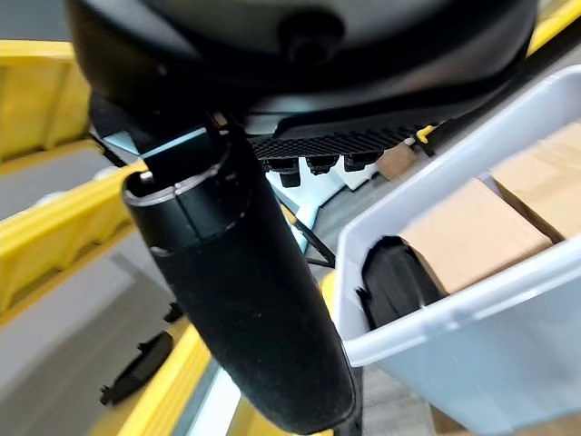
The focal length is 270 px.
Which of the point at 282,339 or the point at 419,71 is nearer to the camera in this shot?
the point at 419,71

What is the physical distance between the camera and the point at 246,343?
0.237 feet

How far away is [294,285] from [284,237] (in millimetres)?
13

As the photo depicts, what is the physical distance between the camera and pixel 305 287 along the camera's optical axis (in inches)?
2.99

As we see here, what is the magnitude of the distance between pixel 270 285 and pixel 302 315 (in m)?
0.015

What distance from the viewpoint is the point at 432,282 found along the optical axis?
465 millimetres

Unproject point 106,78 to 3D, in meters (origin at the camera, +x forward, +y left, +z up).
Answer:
(0.050, 0.033, 0.027)

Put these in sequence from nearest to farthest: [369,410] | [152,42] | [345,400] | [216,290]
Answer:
[152,42], [216,290], [345,400], [369,410]

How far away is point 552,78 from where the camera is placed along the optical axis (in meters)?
0.457

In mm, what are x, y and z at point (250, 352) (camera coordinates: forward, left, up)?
(74, 11, -34)

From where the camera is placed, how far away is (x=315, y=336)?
0.080m

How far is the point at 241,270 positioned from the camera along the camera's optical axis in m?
0.064

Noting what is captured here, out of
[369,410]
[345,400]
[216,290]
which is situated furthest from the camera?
[369,410]

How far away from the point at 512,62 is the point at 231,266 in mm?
70

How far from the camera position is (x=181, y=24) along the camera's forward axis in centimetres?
4.3

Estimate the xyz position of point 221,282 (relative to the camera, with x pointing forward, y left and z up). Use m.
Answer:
(0.064, 0.016, -0.013)

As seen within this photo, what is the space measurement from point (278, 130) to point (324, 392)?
78mm

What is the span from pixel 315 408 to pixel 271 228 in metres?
0.060

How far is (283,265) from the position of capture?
69 millimetres

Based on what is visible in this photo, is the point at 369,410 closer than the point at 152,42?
No

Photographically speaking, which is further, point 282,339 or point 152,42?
point 282,339

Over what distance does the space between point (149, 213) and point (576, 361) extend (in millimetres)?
450

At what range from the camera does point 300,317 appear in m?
0.075
